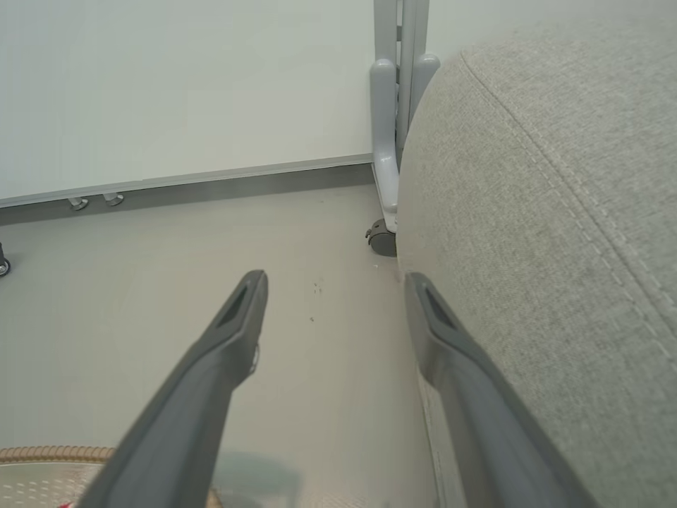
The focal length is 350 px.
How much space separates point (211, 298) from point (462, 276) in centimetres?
44.1

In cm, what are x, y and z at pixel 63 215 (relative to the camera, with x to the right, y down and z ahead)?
(-62.0, -8.7, 74.1)

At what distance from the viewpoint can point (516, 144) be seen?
18.0 cm

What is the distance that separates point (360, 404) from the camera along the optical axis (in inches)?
16.04

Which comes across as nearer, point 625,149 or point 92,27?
point 625,149

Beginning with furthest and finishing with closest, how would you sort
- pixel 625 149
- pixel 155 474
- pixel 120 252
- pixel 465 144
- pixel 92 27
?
pixel 120 252 > pixel 92 27 > pixel 465 144 > pixel 625 149 > pixel 155 474

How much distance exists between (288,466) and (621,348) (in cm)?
35.9

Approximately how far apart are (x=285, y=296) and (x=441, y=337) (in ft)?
1.500

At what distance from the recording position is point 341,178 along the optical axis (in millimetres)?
724

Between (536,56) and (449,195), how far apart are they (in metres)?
0.099

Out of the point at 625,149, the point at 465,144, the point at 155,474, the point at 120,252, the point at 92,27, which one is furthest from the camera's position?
the point at 120,252

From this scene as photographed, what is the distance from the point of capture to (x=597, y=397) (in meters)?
0.109

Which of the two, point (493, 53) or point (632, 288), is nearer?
point (632, 288)

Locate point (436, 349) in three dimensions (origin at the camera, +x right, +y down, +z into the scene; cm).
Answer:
(2.3, 2.3, 8.4)

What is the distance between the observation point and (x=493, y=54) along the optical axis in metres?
0.242

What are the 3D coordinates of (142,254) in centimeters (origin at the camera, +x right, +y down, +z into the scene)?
(-36.5, 0.1, 62.4)

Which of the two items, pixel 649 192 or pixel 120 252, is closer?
pixel 649 192

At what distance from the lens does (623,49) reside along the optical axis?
184 mm

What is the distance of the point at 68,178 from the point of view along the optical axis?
642mm

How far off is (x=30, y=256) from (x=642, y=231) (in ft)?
2.956

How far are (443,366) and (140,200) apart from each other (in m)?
0.830

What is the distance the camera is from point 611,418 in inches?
4.09

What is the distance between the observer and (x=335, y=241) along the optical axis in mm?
597
